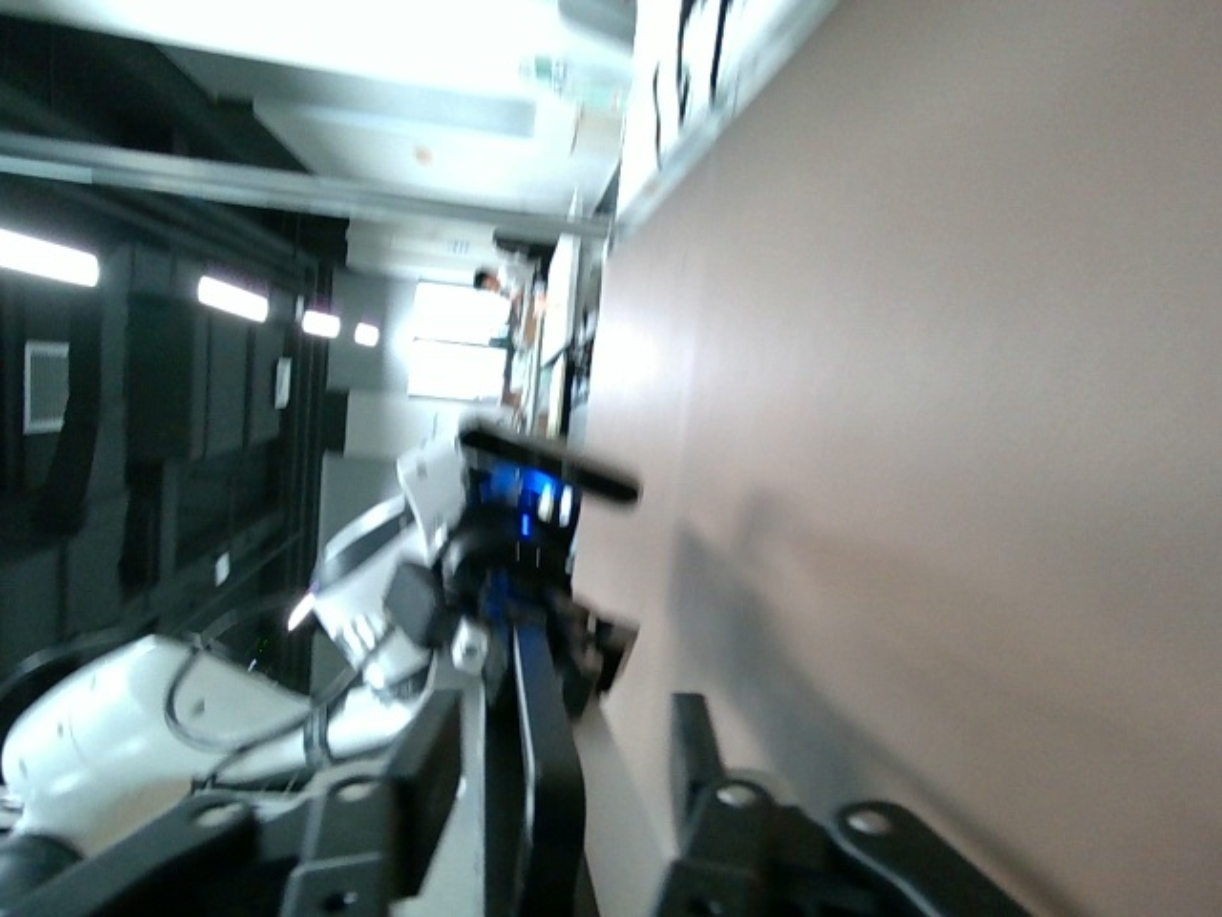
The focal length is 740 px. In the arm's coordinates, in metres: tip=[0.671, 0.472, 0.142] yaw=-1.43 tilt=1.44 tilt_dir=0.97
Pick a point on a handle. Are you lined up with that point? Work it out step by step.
Handle: pixel (535, 736)
Going straight down, the gripper lands at: (1131, 746)
Offset right in the picture ≈ -0.013 m
Offset up in the picture ≈ 0.003 m
Picture right, in the arm's axes = (cos(yaw), sin(yaw)) = (cos(-1.43), sin(-1.43)) = (0.140, -0.990)
Picture up, in the arm's axes = (-sin(yaw), cos(yaw)) = (0.990, 0.140)
Move = offset right × picture right + offset up × picture up = -0.013 × (0.140, -0.990) + 0.003 × (0.990, 0.140) = (0.001, 0.013) m
Target = tip + move = (0.671, 0.472) + (0.001, 0.013) = (0.672, 0.485) m
Distance to move = √(0.001² + 0.013²) = 0.013 m
Lined up (within 0.02 m)? 0.013 < 0.02, so yes
